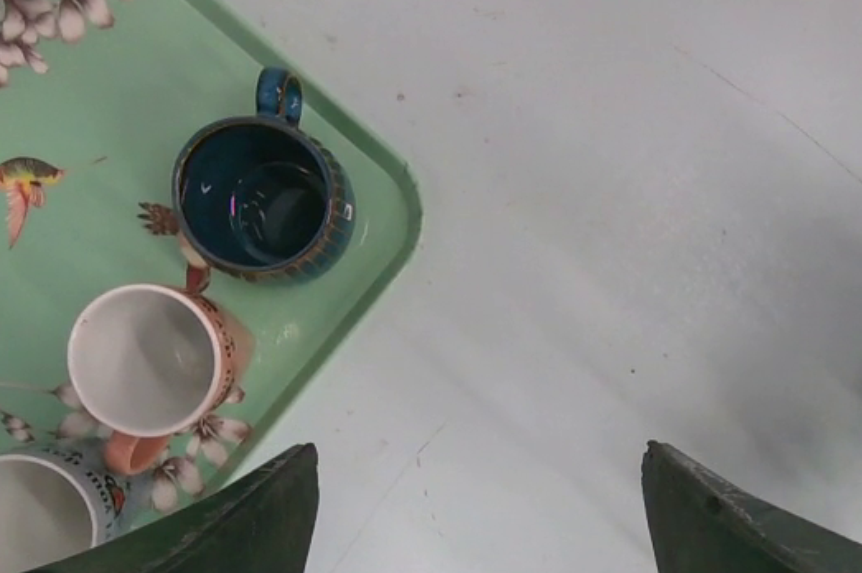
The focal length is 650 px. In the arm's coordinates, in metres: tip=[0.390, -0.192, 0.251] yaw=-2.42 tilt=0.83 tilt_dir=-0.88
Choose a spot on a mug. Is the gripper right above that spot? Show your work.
Mug: at (261, 195)
Going straight down, the gripper lands at: (475, 390)
Error right in the image: about -0.119 m
Error up in the image: about 0.113 m
Image right, in the arm's axes = (cos(yaw), sin(yaw)) = (cos(-2.42), sin(-2.42)) = (-0.751, -0.661)
Image up, in the arm's axes = (-sin(yaw), cos(yaw)) = (0.661, -0.751)
Move = error right * image right + error up * image up = -0.119 * (-0.751, -0.661) + 0.113 * (0.661, -0.751) = (0.164, -0.006) m
Goal = tip + move = (0.390, -0.192) + (0.164, -0.006) = (0.554, -0.198) m
Distance to move = sqrt(0.164^2 + (-0.006)^2) = 0.164 m
Lined up (within 0.02 m)? 0.164 >= 0.02, so no
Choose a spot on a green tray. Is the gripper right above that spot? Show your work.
Green tray: at (126, 93)
Going straight down, the gripper lands at: (475, 390)
Error right in the image: about -0.195 m
Error up in the image: about 0.172 m
Image right, in the arm's axes = (cos(yaw), sin(yaw)) = (cos(-2.42), sin(-2.42)) = (-0.751, -0.661)
Image up, in the arm's axes = (-sin(yaw), cos(yaw)) = (0.661, -0.751)
Move = error right * image right + error up * image up = -0.195 * (-0.751, -0.661) + 0.172 * (0.661, -0.751) = (0.260, 0.000) m
Goal = tip + move = (0.390, -0.192) + (0.260, 0.000) = (0.650, -0.192) m
Distance to move = sqrt(0.260^2 + 0.000^2) = 0.260 m
Lined up (within 0.02 m)? 0.260 >= 0.02, so no
